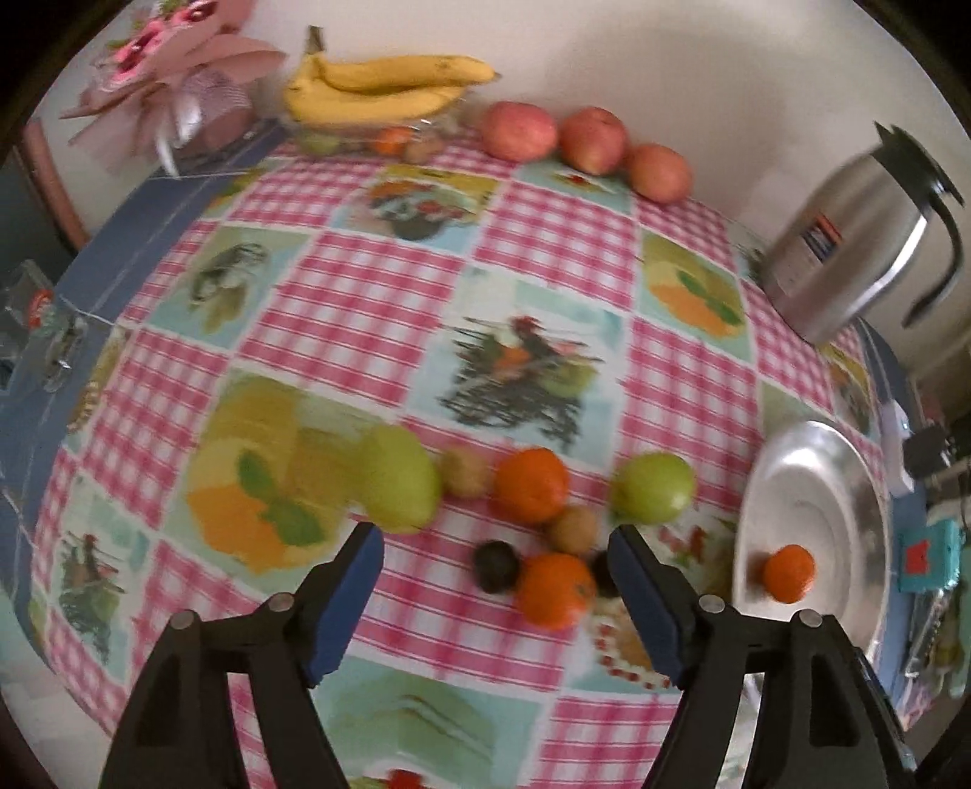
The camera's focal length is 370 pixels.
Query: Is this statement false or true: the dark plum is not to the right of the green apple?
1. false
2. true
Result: 2
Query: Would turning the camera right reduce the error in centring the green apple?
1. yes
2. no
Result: 1
